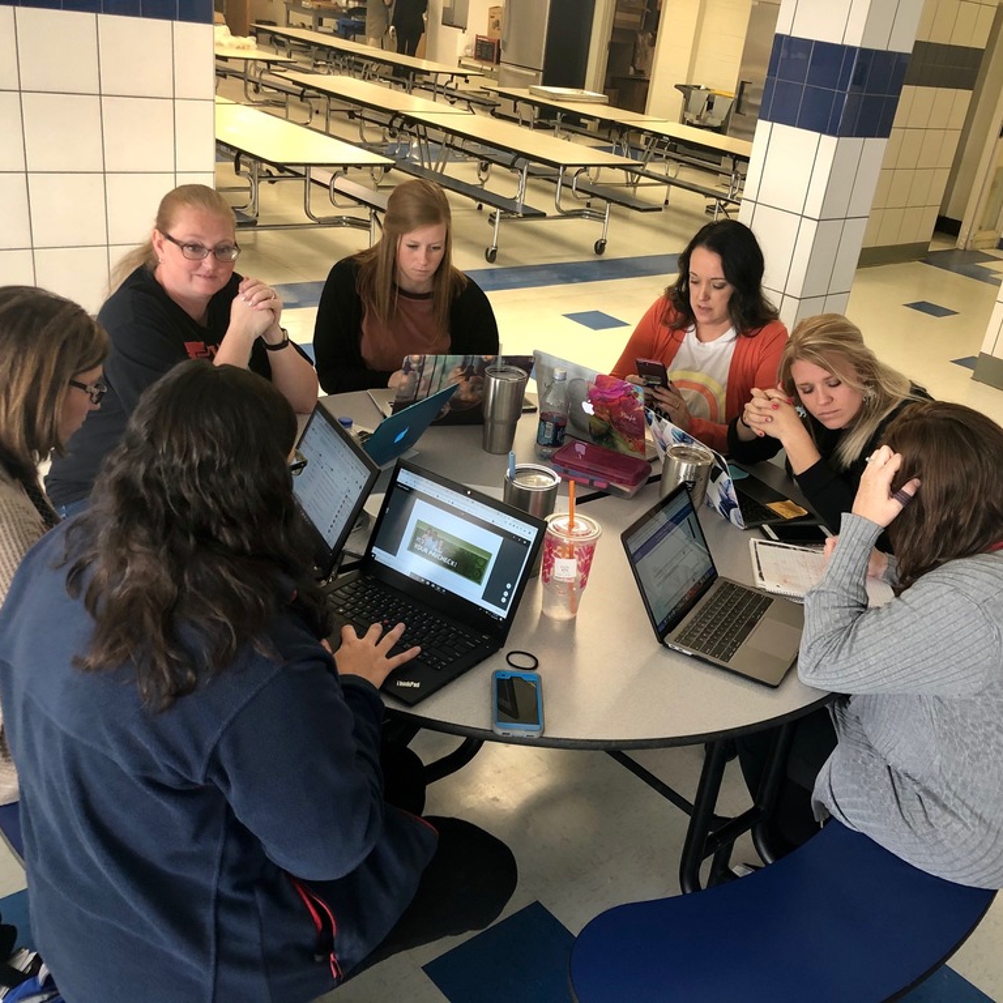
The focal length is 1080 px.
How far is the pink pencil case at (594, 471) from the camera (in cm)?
246.1
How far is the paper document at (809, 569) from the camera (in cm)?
224.6
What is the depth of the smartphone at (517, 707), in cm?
170.4
